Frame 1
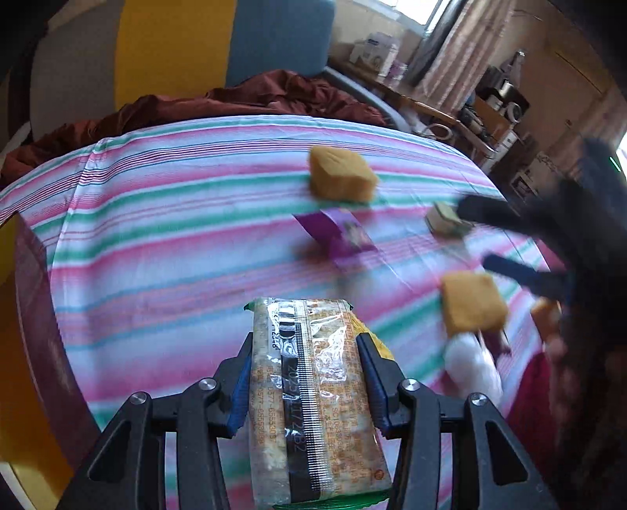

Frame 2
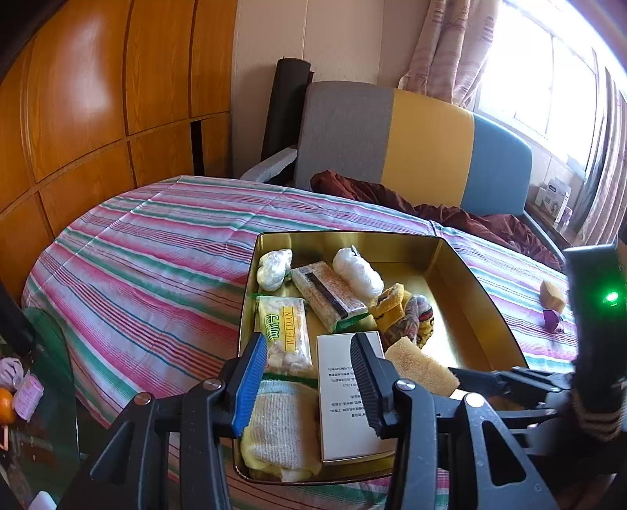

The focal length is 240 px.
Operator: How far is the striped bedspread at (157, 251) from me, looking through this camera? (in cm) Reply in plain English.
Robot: Along the camera's viewing axis, the striped bedspread at (157, 251) is 34.0 cm out.
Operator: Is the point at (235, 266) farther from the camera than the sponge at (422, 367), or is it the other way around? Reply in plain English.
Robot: Measured from the camera, the farther of the point at (235, 266) and the sponge at (422, 367) is the point at (235, 266).
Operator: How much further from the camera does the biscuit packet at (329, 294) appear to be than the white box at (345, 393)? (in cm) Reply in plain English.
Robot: The additional distance from the camera to the biscuit packet at (329, 294), beyond the white box at (345, 393), is 12.1 cm.
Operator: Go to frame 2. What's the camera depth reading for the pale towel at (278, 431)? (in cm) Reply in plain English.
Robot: Judging by eye, the pale towel at (278, 431) is 13.1 cm from the camera.
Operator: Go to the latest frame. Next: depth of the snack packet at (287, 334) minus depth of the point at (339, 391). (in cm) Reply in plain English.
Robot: The front-to-back separation from the point at (339, 391) back to the snack packet at (287, 334) is 6.8 cm.
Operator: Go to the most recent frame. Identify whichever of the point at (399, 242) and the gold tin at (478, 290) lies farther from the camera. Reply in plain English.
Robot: Depth comparison of the point at (399, 242) and the gold tin at (478, 290): the farther is the point at (399, 242).
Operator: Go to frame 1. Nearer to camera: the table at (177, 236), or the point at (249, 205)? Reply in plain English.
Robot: Out of the table at (177, 236) and the point at (249, 205), closest to the camera is the table at (177, 236).
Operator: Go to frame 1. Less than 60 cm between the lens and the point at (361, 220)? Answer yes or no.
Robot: yes
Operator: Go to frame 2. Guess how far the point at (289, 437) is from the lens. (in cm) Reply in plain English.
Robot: The distance from the camera to the point at (289, 437) is 12.8 cm.
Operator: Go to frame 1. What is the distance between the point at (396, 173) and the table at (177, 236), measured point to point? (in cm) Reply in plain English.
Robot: The real-world distance between the point at (396, 173) and the table at (177, 236) is approximately 30.8 cm.
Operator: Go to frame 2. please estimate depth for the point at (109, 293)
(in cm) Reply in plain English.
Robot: The distance between the lens and the point at (109, 293) is 26.0 cm.
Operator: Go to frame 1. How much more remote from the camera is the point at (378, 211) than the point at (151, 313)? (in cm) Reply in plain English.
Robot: The distance from the camera to the point at (378, 211) exceeds that to the point at (151, 313) by 12.4 cm.
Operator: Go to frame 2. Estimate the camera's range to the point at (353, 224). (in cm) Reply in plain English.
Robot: From where the picture was taken, the point at (353, 224) is about 42.9 cm away.
